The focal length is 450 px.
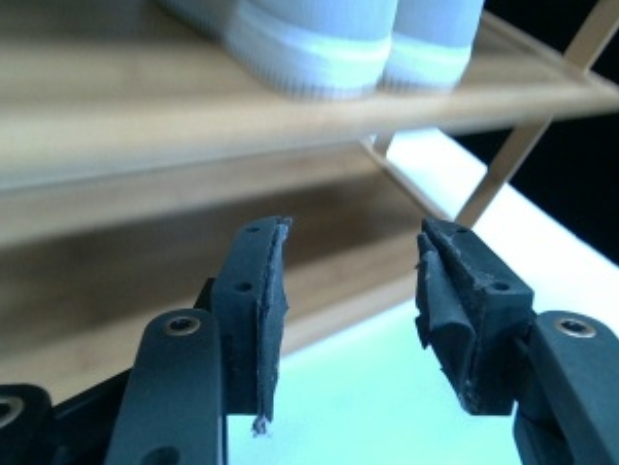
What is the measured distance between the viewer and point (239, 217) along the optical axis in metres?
0.391

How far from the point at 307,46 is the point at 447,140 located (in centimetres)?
49.3

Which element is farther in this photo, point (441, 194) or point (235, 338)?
point (441, 194)

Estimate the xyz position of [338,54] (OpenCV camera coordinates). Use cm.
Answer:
(1.1, -7.0, 17.5)

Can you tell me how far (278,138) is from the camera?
0.523 ft

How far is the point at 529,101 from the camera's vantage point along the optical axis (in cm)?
24.9

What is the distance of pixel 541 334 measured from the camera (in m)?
0.068

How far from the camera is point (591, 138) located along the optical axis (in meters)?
0.993

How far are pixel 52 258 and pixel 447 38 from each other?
0.933ft

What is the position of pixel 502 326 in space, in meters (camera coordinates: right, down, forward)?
(0.033, 0.016, 0.075)

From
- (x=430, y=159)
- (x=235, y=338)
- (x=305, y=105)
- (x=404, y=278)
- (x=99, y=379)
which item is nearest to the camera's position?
(x=235, y=338)

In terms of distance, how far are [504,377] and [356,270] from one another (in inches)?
12.06

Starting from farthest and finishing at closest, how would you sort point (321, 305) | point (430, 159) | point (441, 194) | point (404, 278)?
1. point (430, 159)
2. point (441, 194)
3. point (404, 278)
4. point (321, 305)

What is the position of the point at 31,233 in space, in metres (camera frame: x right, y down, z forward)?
(-0.198, 0.001, 0.319)

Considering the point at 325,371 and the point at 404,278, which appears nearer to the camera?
the point at 325,371

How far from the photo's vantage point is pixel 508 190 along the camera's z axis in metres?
0.574

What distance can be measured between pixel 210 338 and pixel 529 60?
33.9 centimetres

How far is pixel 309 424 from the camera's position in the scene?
0.280 m

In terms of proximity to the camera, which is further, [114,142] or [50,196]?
[50,196]

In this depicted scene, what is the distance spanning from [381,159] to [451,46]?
31.5 cm

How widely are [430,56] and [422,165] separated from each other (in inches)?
14.03

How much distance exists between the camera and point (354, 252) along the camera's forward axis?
1.311ft

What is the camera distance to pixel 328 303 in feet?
1.143
